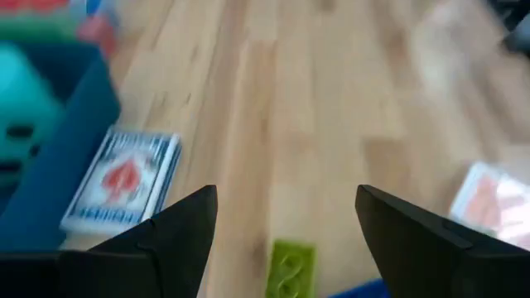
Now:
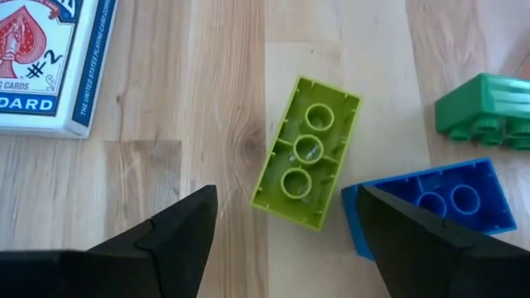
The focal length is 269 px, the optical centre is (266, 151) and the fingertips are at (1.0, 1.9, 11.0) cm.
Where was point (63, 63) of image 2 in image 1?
[148, 193]
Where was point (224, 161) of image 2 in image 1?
[241, 259]
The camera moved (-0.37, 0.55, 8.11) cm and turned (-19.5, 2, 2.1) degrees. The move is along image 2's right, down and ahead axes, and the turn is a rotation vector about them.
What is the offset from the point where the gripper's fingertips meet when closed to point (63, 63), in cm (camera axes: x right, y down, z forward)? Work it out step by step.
Same point in image 1: (148, 193)
Lens distortion: small
Without the rotation = (148, 193) rotated by (19.5, -2, -2.1) degrees = (136, 105)
Shift in x = 136 - 63 = 73 px
Pixels from centre = 136 - 266 = -130 px
Depth = (focal length * move right - pixels from centre * move ahead) / shift = (269 * (-0.37) - (-130) * 8.11) / 73 = (-99.53 - (-1054.3)) / 73 = 954.77 / 73 = 13.1 cm
Right of the camera ~ -10.1 cm
Down from the camera ~ -4.3 cm
From the fingertips = (right, down, depth) - fingertips = (-10.1, -4.3, 13.1) - (1.0, 1.9, 11.0) = (-11.1, -6.2, 2.1) cm
Between the fingers? no
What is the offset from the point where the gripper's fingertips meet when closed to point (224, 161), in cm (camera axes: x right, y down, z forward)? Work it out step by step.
Same point in image 1: (241, 259)
Lens distortion: small, but the point shifts too little to triangulate reliably
Depth by eye ~ 13.8 cm
Right of the camera = (x - centre x) * depth / focal length = (224 - 266) * 13.8 / 269 = -2.2 cm
Down from the camera = (y - centre y) * depth / focal length = (161 - 151) * 13.8 / 269 = 0.5 cm
From the fingertips = (right, down, depth) - fingertips = (-2.2, 0.5, 13.8) - (1.0, 1.9, 11.0) = (-3.2, -1.4, 2.8) cm
Between the fingers? no
